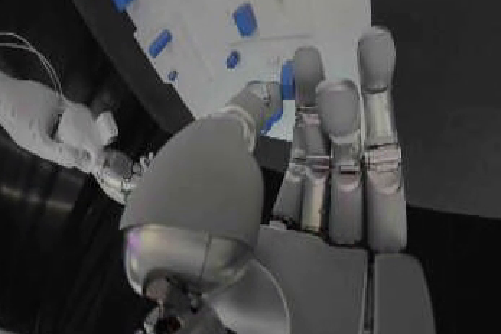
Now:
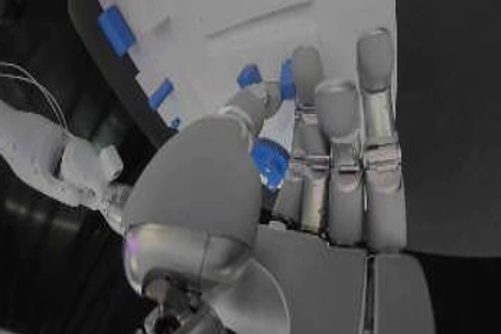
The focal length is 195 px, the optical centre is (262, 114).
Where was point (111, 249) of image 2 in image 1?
[107, 224]
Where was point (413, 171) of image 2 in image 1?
[394, 111]
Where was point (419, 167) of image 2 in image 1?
[399, 106]
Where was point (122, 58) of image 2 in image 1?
[121, 15]
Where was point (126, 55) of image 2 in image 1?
[125, 12]
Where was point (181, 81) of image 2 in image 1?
[178, 31]
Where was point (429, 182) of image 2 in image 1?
[409, 124]
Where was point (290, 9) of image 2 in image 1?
out of view
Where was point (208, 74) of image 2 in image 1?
[205, 20]
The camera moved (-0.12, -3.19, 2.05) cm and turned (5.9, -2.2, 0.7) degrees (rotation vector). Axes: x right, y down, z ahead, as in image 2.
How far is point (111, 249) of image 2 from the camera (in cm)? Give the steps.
Same point in image 1: (107, 224)
Lens distortion: too large to triangulate
Estimated depth ≈ 99.5 cm
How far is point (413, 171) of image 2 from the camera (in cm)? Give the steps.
Same point in image 1: (394, 111)
Lens distortion: too large to triangulate
Estimated depth ≈ 16.1 cm
